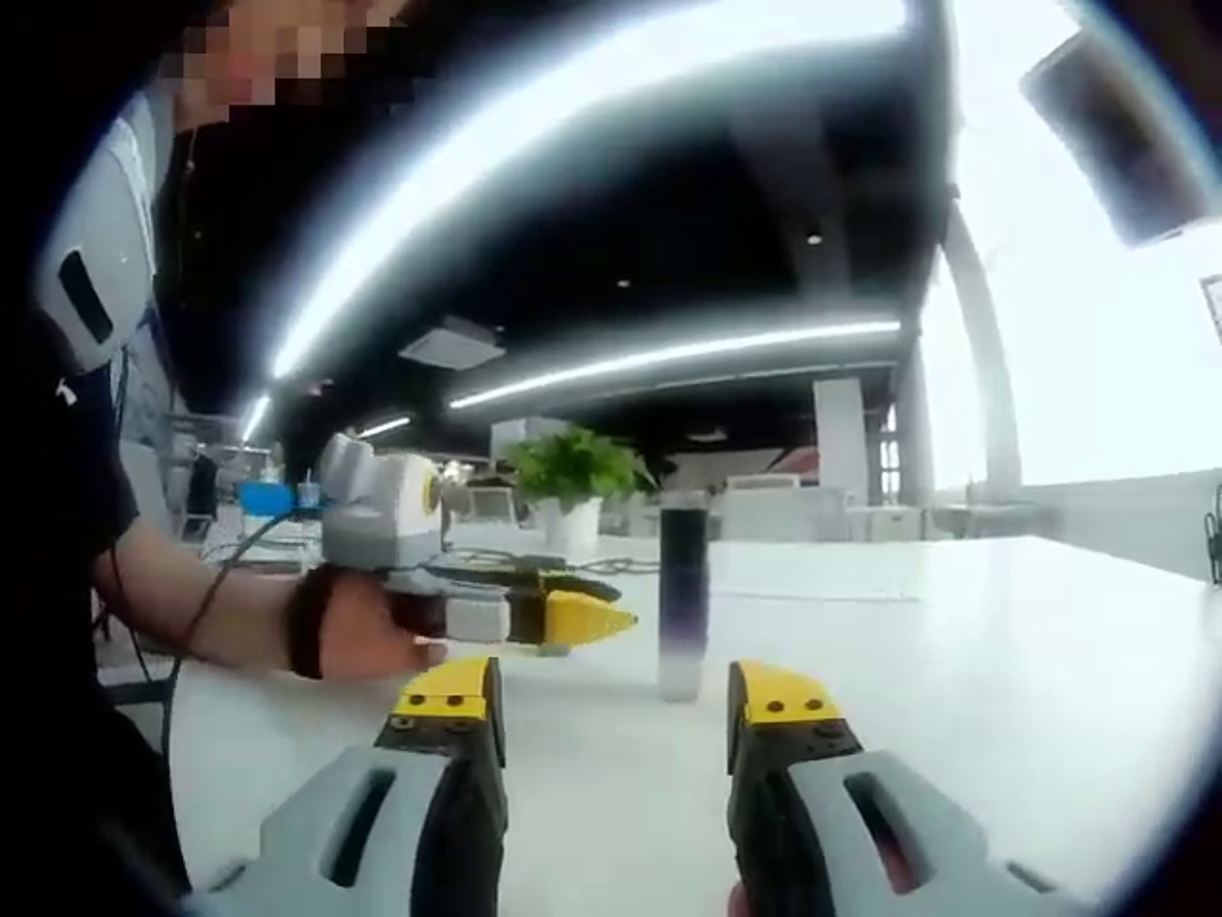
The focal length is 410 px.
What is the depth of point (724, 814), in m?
0.113
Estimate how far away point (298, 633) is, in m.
0.170
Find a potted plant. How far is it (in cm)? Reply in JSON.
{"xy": [575, 467], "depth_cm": 93.0}
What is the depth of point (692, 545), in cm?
22.9
